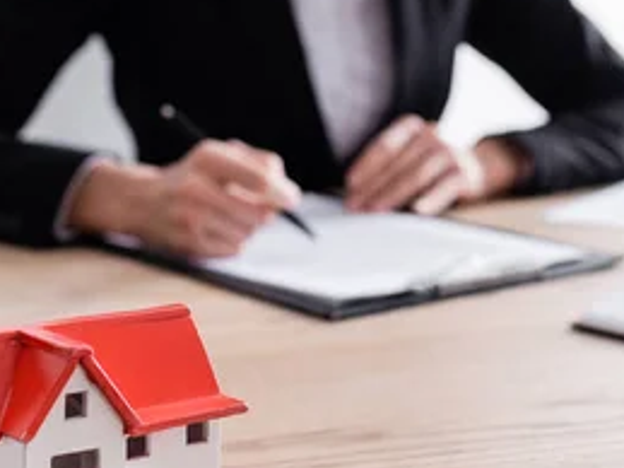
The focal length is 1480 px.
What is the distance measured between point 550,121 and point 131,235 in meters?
0.60

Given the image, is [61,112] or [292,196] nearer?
[292,196]

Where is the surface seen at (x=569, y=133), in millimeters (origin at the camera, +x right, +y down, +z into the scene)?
(270, -104, 1535)

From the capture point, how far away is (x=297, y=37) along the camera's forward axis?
63.7 inches

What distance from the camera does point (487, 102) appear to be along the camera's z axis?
3663 millimetres

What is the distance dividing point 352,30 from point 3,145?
0.58 metres

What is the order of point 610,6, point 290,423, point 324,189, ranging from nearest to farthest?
1. point 290,423
2. point 324,189
3. point 610,6

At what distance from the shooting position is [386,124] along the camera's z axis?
1.74 metres

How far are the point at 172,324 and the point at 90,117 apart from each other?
7.96ft

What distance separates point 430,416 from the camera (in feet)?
2.46

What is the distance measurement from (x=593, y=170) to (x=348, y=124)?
1.07 feet

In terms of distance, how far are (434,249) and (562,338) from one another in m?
0.24

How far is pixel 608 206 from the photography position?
1.38 m

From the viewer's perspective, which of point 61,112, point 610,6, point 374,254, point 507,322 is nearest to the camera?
point 507,322

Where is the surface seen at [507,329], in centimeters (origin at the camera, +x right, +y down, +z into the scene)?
(12, 6, 93)

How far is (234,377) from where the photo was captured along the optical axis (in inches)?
32.1

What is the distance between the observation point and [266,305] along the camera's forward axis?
0.98m

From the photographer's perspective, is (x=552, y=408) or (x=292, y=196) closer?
(x=552, y=408)

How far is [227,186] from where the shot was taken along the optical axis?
45.3 inches

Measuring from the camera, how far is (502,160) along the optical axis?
57.2 inches

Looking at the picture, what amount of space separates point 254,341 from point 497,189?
2.00 feet

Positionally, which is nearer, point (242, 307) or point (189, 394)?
point (189, 394)

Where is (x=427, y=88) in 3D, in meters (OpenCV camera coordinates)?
(0.14, -0.17, 1.74)
